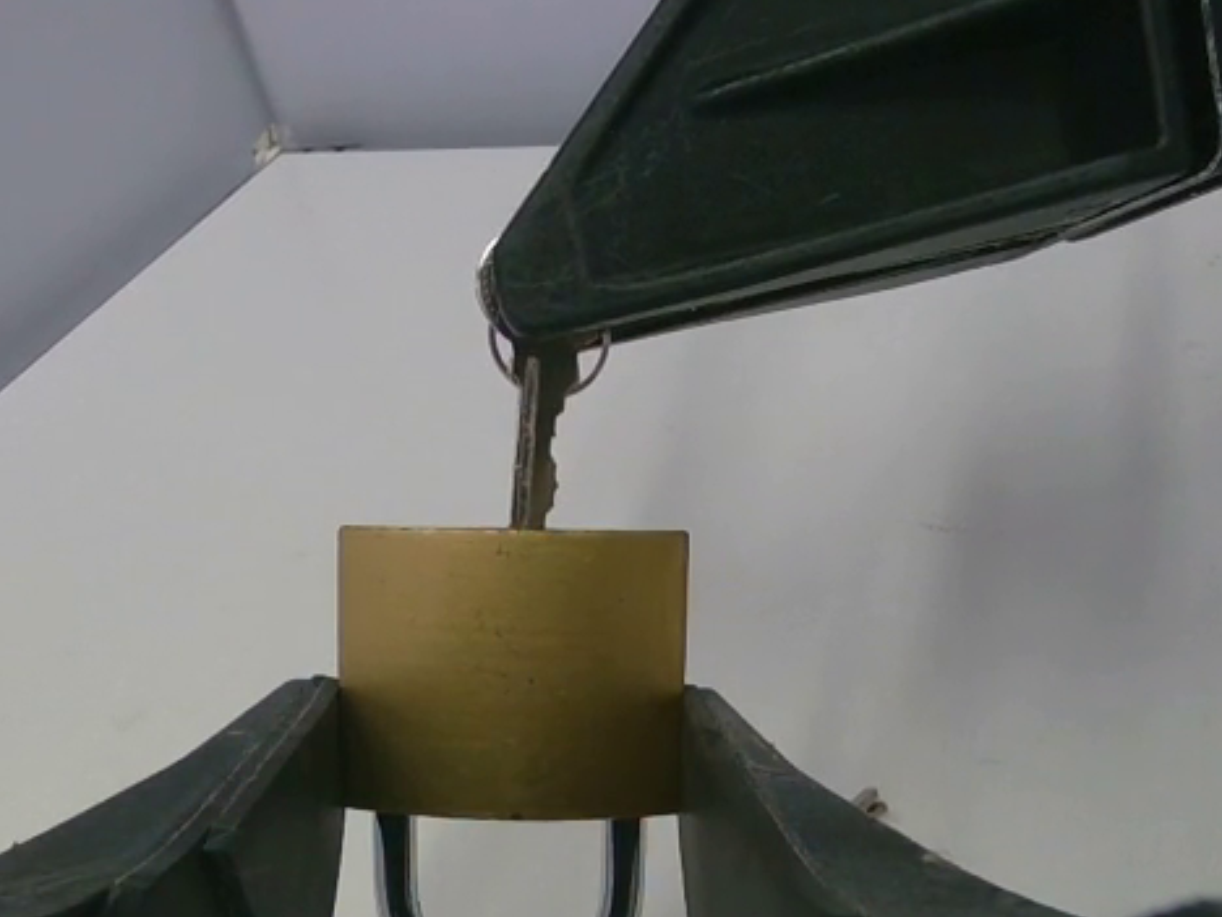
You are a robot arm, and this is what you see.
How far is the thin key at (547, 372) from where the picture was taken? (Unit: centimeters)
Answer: 13.8
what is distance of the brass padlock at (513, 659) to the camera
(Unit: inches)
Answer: 5.4
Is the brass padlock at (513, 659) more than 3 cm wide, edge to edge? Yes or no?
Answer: Yes.
